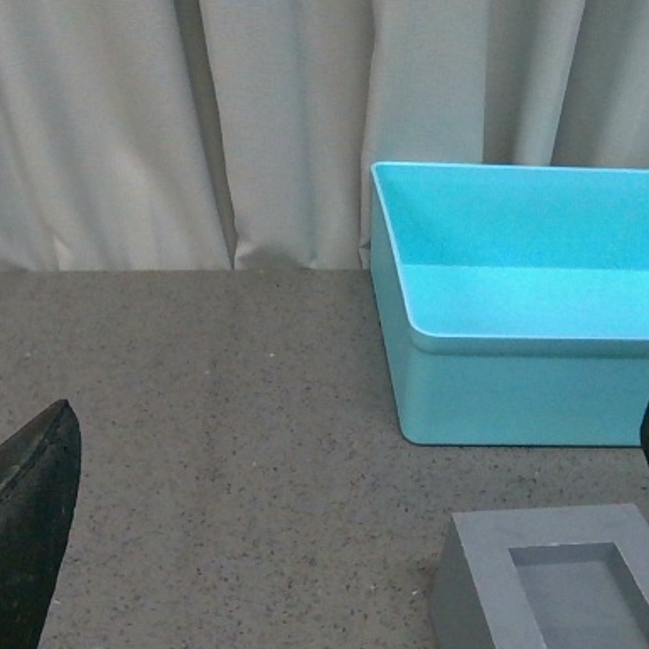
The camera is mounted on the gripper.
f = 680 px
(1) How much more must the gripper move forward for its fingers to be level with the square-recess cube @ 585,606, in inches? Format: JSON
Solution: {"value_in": 4.1}
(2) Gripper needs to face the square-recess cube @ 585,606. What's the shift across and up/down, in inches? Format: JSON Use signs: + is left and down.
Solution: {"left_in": -4.7, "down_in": 7.7}
